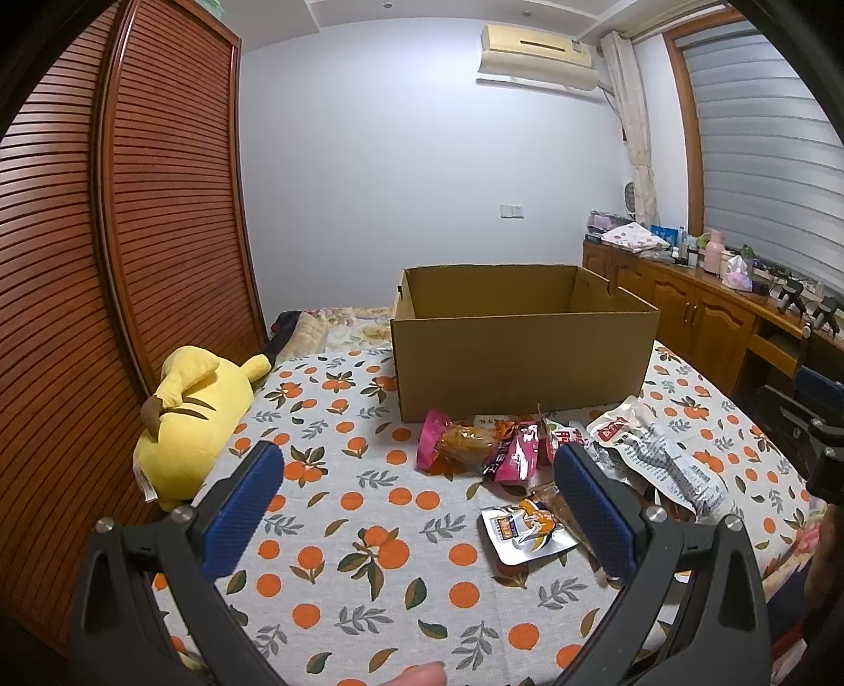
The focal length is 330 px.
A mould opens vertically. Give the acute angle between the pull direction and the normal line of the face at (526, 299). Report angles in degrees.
88

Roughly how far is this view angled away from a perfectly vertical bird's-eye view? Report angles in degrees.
66

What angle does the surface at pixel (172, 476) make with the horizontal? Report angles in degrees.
81

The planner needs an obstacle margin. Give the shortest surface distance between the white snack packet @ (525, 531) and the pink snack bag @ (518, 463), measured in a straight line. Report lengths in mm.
20

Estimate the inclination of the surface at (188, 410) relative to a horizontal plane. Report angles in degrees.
26

